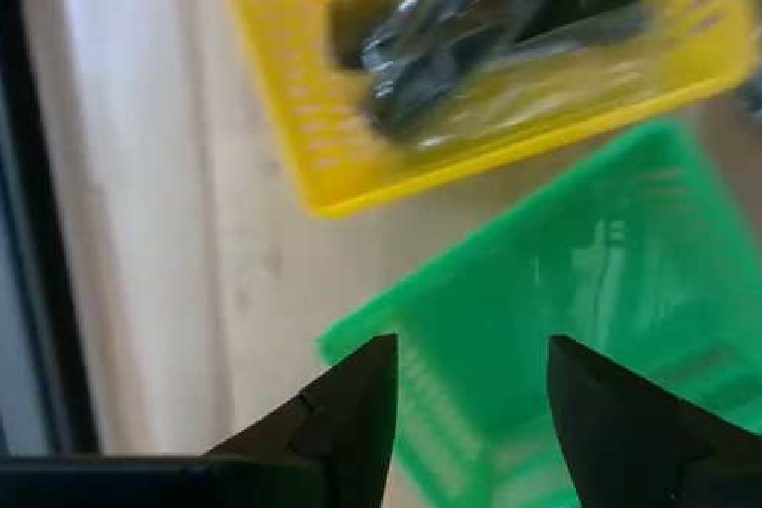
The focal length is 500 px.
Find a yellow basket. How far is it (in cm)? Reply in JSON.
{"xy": [354, 173], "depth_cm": 19.5}
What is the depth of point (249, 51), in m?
0.169
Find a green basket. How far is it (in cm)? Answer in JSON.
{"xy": [621, 264], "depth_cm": 21.7}
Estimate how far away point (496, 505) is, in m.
0.213
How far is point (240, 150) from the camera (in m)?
0.238
